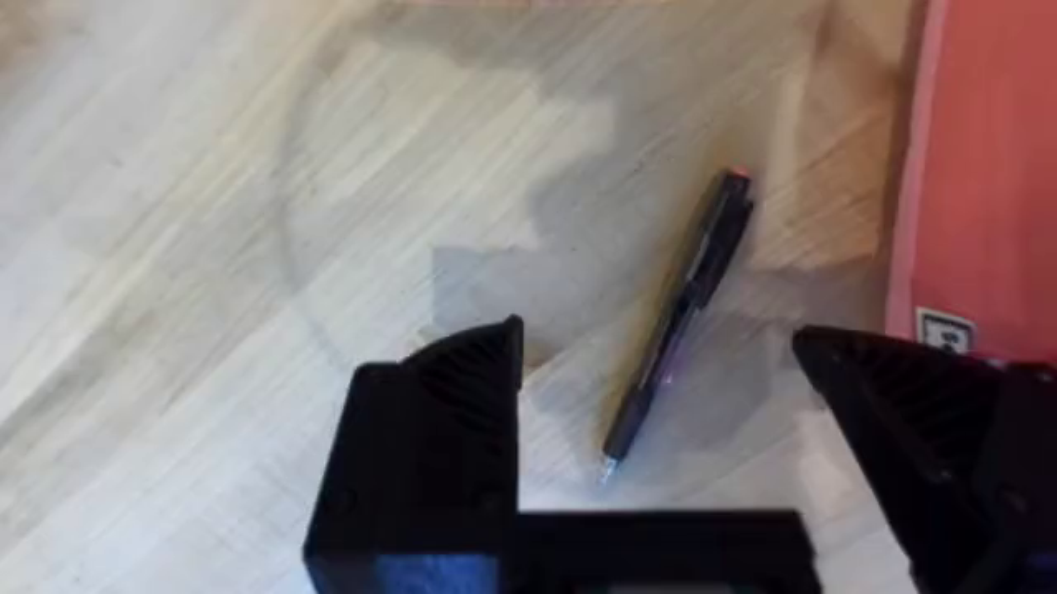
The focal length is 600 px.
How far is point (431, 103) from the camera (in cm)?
23.5
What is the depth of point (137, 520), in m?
0.292
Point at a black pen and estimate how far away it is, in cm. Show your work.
Location: (679, 324)
Edges: (619, 464), (742, 174)
Apparent span = √((742 − 619)² + (464 − 174)²) = 315 px
Real span ≈ 12.8 cm
Depth = focal length × real span / apparent span = 600 × 12.8 / 315 = 24.4 cm
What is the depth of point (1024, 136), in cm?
18.5
